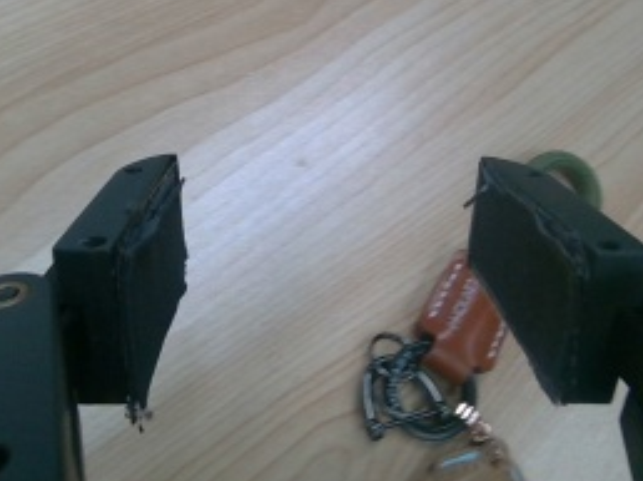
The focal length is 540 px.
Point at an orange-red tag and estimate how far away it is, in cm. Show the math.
Location: (459, 322)
Edge pixels: (435, 288), (478, 372)
Span in the image = sqrt((478 - 435)^2 + (372 - 288)^2) = 94 px
Actual span ≈ 2.8 cm
Distance from the camera = focal length * actual span / span in the image = 540 * 2.8 / 94 = 16.1 cm
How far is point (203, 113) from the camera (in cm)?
18.7
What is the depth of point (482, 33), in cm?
23.1
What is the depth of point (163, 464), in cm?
14.2
